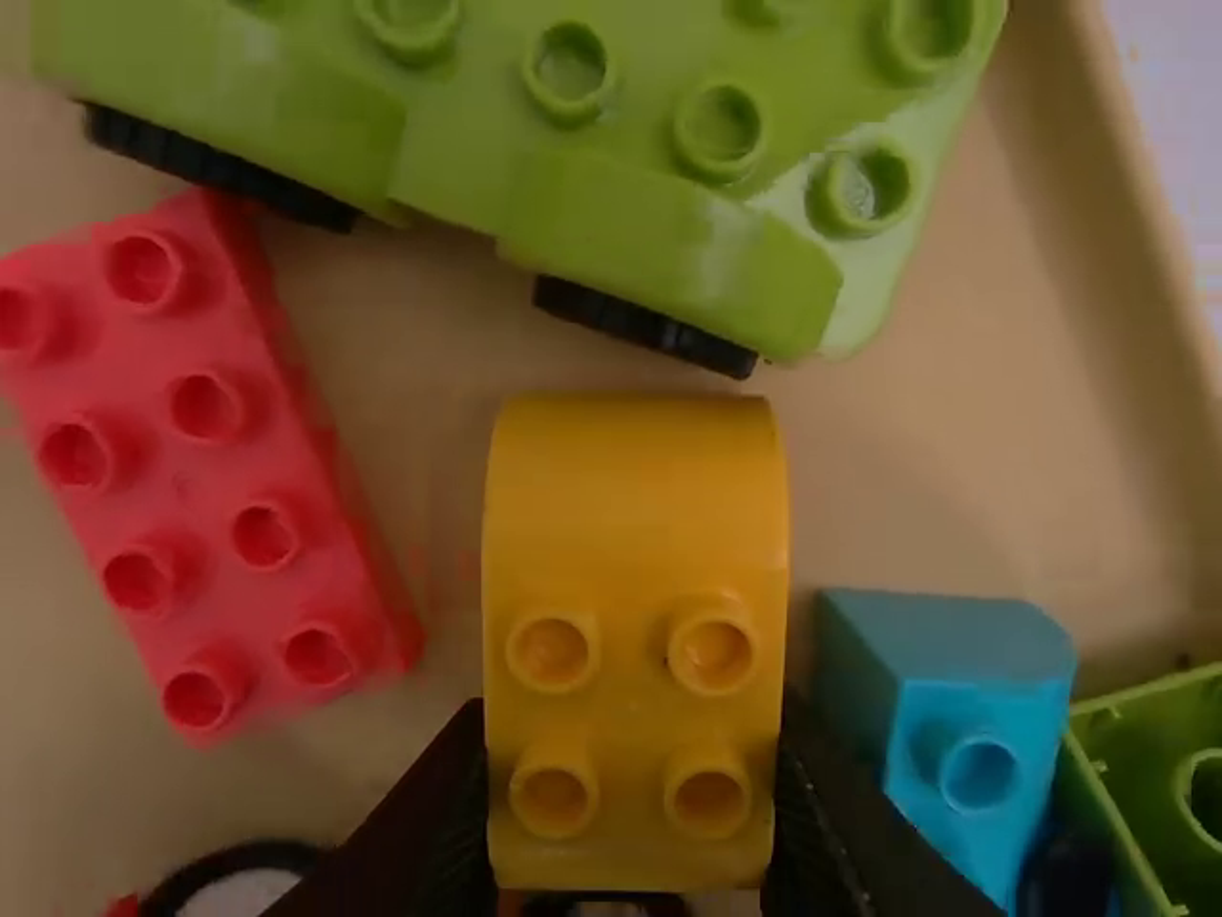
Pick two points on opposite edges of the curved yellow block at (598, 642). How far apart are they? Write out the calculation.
Real span: about 3.1 cm
Edges: (484, 642), (785, 642)
Span in pixels = 785 - 484 = 301 px
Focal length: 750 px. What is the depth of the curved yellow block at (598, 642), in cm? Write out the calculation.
Distance from the camera = focal length * real span / span in pixels = 750 * 3.1 / 301 = 7.7 cm
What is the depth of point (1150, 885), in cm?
8.5
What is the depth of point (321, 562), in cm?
9.2
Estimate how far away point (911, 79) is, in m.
0.070
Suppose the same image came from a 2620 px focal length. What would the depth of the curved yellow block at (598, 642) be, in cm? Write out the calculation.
Distance from the camera = focal length * real span / span in pixels = 2620 * 3.1 / 301 = 27.0 cm
